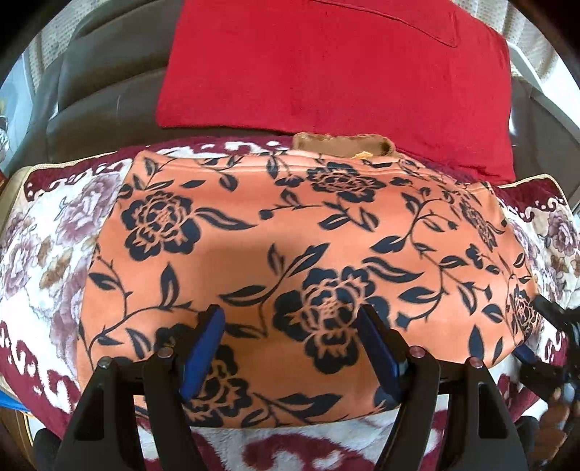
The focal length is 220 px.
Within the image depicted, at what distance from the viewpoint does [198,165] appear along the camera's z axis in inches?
8.10

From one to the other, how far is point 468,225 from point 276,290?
0.188 metres

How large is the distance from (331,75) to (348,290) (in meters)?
0.378

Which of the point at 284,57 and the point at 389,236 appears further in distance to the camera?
the point at 284,57

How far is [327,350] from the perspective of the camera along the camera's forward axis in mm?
116

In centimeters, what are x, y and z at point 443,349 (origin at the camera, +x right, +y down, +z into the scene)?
(10.0, 6.7, 10.8)

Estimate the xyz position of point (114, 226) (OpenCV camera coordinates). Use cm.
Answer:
(-14.5, -1.7, 14.6)

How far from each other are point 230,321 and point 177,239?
0.074 metres

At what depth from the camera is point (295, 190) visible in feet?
0.628

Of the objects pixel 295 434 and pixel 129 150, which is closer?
pixel 295 434

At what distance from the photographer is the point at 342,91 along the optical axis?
32.2cm

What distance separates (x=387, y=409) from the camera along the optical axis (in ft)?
0.323

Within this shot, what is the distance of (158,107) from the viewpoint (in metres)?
0.295

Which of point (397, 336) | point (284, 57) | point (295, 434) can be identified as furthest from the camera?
point (284, 57)

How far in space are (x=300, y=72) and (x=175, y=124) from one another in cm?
23.8

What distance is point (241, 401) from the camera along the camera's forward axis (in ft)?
0.332

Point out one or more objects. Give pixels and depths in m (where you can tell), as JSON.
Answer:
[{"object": "red garment", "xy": [337, 73], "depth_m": 0.305}, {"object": "grey sofa", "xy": [101, 90]}, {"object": "floral blanket", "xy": [43, 236]}]

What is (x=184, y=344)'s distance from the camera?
7.5 centimetres
